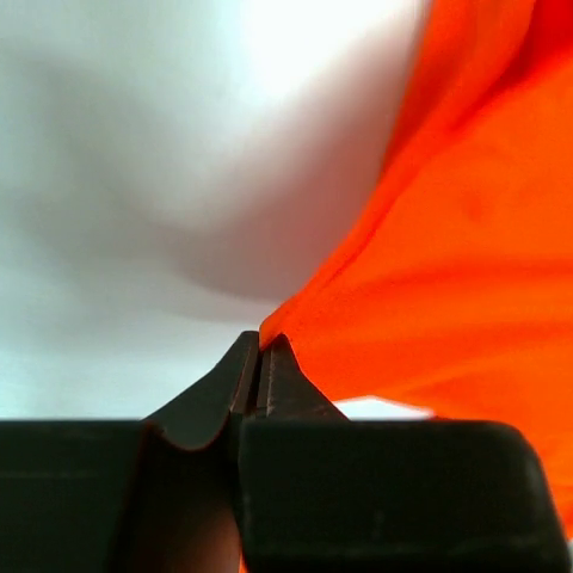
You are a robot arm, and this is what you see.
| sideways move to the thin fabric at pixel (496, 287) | 0.10 m to the right |
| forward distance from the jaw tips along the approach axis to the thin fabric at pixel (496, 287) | 0.05 m |
